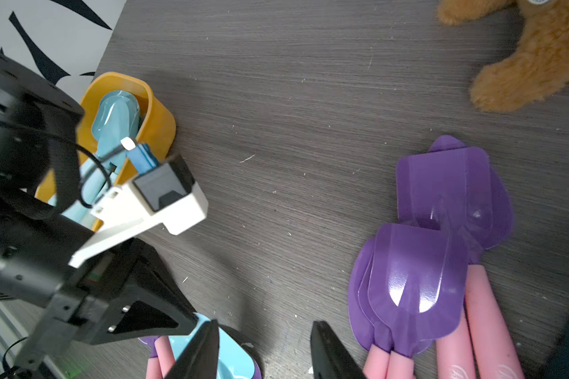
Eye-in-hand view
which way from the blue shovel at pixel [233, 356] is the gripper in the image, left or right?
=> Right
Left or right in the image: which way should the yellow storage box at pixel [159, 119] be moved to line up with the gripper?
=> Right
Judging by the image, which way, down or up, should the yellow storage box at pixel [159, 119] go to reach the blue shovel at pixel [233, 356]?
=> Down
